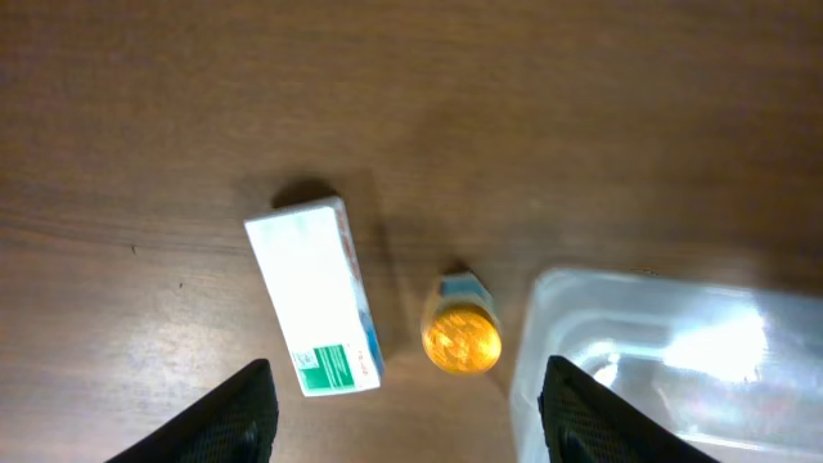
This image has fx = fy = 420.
**How much is the width of the gold lid?**
About 41 mm

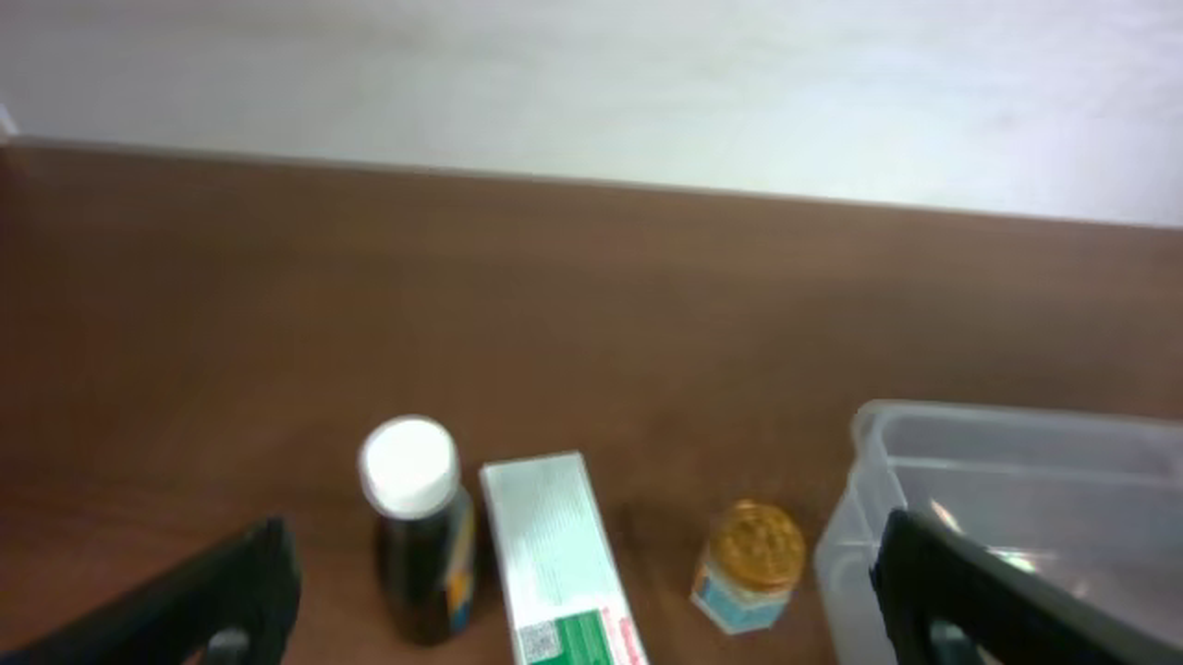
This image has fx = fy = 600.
**How much is the width of the white cap?**
About 33 mm

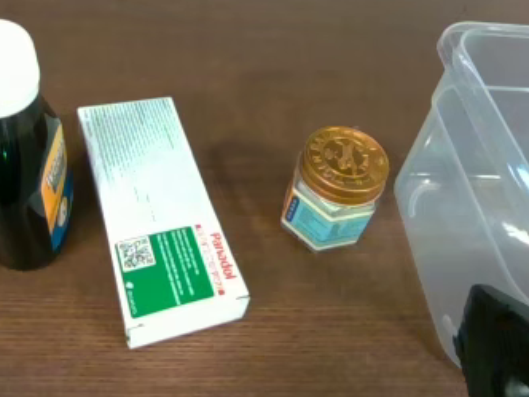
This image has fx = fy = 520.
**How much is the width of the box near (184, 292)?**
About 47 mm

